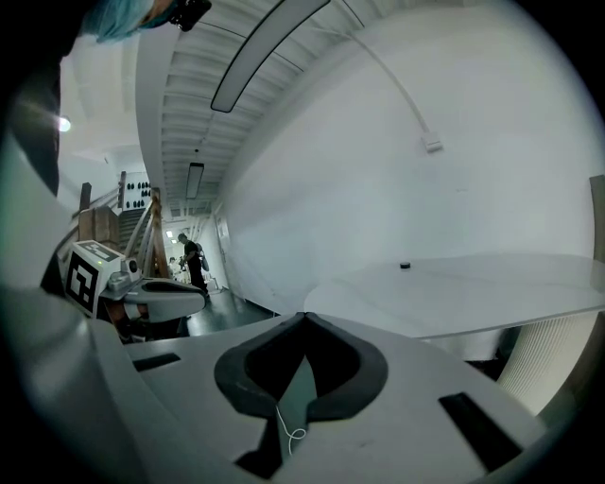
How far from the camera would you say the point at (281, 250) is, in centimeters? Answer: 144.7
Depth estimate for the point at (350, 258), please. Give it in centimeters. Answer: 92.3
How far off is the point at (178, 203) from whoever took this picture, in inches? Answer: 103.5
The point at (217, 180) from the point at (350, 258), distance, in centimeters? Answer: 305.7
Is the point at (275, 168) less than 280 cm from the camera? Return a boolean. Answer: True
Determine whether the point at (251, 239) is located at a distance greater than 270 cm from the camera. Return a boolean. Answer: False
